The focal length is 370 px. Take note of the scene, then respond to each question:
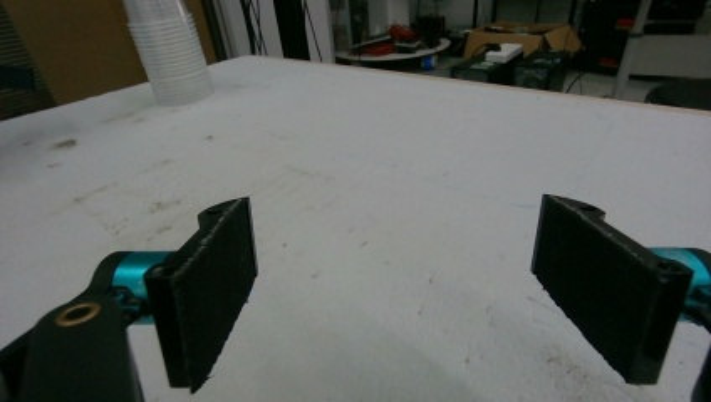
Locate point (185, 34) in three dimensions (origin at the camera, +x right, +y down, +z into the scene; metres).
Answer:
(-0.194, -0.190, 0.414)

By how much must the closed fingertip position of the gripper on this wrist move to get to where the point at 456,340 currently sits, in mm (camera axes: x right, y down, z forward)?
(32, 49, 32)

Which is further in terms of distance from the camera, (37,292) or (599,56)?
(599,56)

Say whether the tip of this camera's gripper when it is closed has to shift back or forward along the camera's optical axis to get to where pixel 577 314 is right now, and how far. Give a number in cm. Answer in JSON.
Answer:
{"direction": "back", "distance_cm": 3.0}

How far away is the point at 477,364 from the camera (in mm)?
136

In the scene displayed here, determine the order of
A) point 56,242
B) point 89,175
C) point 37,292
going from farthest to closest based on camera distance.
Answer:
point 89,175 → point 56,242 → point 37,292

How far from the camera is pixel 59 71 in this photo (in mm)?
1368

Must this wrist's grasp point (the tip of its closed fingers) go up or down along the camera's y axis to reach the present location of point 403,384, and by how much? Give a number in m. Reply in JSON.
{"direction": "down", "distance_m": 0.061}

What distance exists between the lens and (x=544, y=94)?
0.36 meters

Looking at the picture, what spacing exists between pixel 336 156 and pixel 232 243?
208mm

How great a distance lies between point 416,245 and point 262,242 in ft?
0.28

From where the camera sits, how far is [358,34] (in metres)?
3.08

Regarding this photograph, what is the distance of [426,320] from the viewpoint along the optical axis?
15.4cm

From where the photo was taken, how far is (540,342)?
5.53 inches

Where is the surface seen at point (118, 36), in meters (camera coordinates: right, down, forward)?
(-0.982, -0.683, 1.498)

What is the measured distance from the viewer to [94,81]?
4.830 feet

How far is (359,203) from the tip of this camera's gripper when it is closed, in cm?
11.8

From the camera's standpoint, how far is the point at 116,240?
0.22 metres

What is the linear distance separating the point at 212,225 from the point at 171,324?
0.02m

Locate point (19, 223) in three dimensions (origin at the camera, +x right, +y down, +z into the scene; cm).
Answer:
(-22.9, 1.6, 24.7)

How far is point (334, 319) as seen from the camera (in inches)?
6.24

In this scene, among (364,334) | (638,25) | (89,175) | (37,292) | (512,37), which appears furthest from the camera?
(512,37)

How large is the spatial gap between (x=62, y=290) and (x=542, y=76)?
1.65 metres

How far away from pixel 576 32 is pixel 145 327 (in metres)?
2.80

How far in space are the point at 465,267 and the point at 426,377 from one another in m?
0.06

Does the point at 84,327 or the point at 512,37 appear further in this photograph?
the point at 512,37

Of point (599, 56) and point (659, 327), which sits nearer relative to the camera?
point (659, 327)
